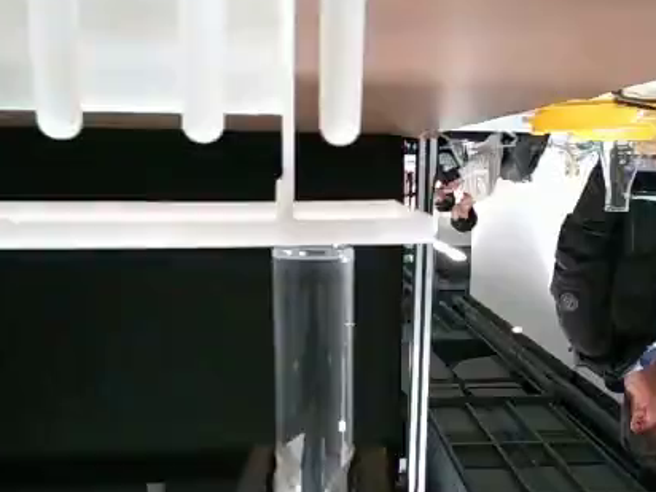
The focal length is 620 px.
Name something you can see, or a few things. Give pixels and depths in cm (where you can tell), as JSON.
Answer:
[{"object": "person", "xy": [645, 303], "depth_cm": 134.4}, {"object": "clear test tube", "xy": [312, 367]}]

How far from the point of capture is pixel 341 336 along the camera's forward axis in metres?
0.136

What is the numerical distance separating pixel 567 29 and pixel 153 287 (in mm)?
1168

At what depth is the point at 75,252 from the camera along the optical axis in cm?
134.4

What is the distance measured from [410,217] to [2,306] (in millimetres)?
1398

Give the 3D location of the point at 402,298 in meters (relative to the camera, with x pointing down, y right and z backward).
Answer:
(0.122, 0.171, -1.413)

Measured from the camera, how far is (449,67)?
0.473 meters

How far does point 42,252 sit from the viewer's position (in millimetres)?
1338

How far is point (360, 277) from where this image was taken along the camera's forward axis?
1403 mm

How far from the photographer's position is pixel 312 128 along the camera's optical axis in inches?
46.93

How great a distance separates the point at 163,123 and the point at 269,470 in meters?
1.125

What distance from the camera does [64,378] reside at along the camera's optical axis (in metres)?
1.374

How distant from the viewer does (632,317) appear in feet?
4.469

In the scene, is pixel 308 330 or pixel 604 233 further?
pixel 604 233

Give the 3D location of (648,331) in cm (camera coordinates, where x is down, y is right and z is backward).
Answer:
(19.5, 73.0, -136.1)

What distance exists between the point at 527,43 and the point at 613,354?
124.4 cm

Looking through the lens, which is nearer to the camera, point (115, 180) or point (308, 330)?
point (308, 330)

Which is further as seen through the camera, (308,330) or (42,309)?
(42,309)
